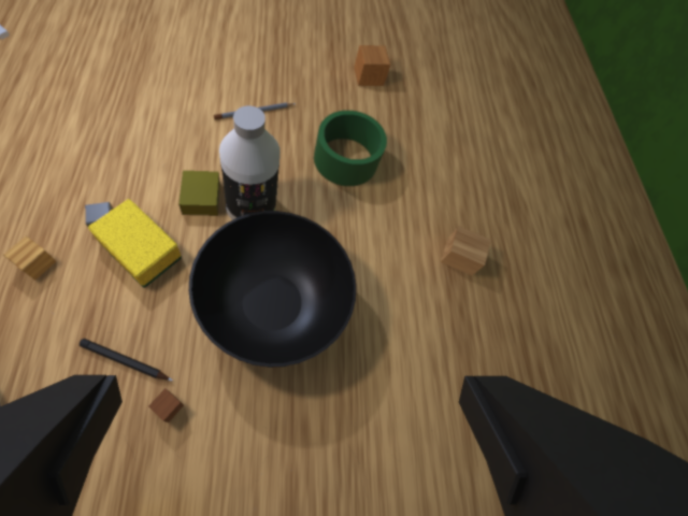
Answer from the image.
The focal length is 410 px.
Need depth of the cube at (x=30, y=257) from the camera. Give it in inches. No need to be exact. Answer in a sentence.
The cube at (x=30, y=257) has a depth from the camera of 16in.
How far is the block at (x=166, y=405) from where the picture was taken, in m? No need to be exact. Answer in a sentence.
Measured from the camera, the block at (x=166, y=405) is 0.37m away.
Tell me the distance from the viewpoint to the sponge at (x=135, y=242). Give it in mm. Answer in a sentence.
The camera is separated from the sponge at (x=135, y=242) by 429mm.
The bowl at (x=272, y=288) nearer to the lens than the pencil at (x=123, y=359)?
Nope
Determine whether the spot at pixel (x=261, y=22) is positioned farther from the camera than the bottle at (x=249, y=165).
Yep
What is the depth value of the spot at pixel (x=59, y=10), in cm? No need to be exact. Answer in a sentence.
The spot at pixel (x=59, y=10) has a depth from the camera of 61cm.
